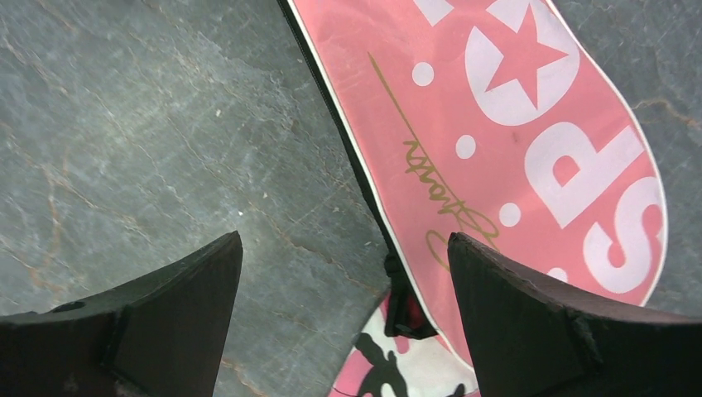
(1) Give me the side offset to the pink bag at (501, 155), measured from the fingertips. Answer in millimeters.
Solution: Looks like 118 millimeters right.
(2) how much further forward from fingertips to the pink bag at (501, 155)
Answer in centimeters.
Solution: 12 centimeters ahead.
